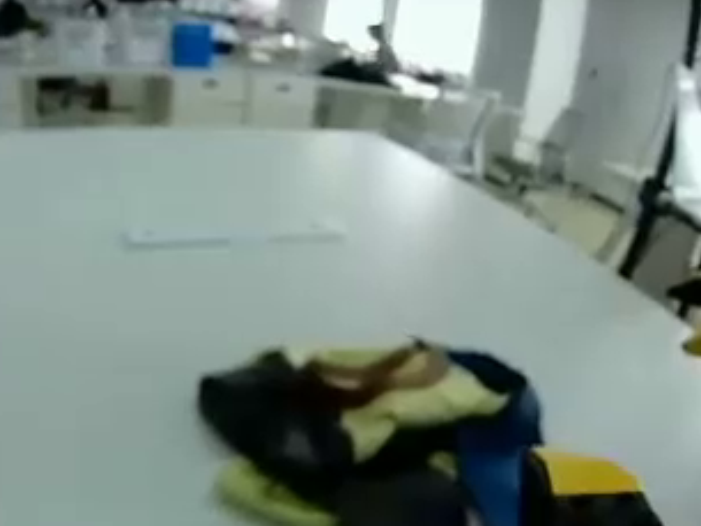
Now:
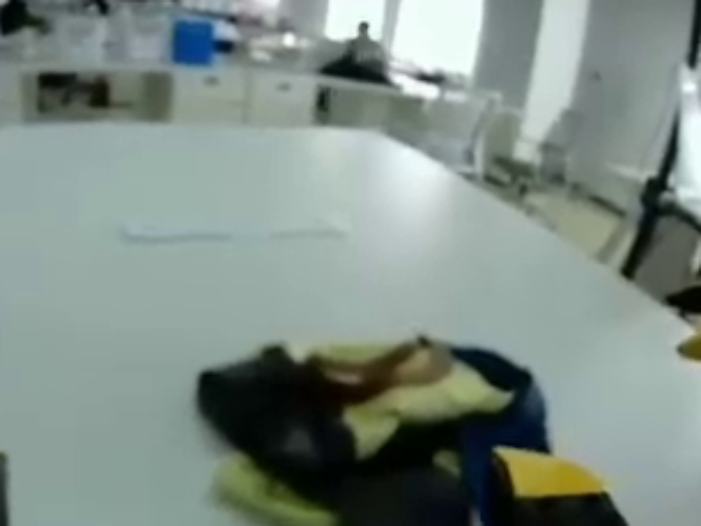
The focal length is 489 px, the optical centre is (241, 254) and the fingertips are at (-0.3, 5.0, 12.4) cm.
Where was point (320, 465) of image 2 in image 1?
[319, 468]
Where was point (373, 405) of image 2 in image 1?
[370, 408]
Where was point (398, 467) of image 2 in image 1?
[396, 469]
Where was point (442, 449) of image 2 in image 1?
[438, 451]
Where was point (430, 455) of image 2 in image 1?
[426, 458]
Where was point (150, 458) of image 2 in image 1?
[152, 461]
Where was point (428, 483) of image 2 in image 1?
[425, 484]
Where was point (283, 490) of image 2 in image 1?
[282, 492]
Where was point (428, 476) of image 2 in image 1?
[425, 478]
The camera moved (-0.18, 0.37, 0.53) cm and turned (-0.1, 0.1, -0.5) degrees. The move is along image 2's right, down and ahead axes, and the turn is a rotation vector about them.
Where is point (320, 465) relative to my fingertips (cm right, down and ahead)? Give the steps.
Same point in image 1: (319, 468)
Lens distortion: too large to triangulate
Depth ≈ 25.7 cm
Right of the camera ≈ 4.5 cm
Down from the camera ≈ 12.0 cm
From the fingertips = (right, down, depth) - fingertips = (4.5, 12.0, 25.7) - (-0.3, 5.0, 12.4) = (4.8, 7.0, 13.3) cm
Would closing now pinch that exact spot? no
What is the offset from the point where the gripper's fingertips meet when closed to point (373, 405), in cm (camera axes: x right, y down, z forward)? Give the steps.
Same point in image 1: (370, 408)
Lens distortion: small
Corrected for the turn = (370, 408) rotated by (0.1, -0.1, 0.5) degrees = (368, 408)
Shift in x = 368 - 373 = -5 px, too small to triangulate
Depth ≈ 29.6 cm
Right of the camera ≈ 8.5 cm
Down from the camera ≈ 9.7 cm
From the fingertips = (right, down, depth) - fingertips = (8.5, 9.7, 29.6) - (-0.3, 5.0, 12.4) = (8.8, 4.7, 17.2) cm
Would closing now pinch that exact spot? no
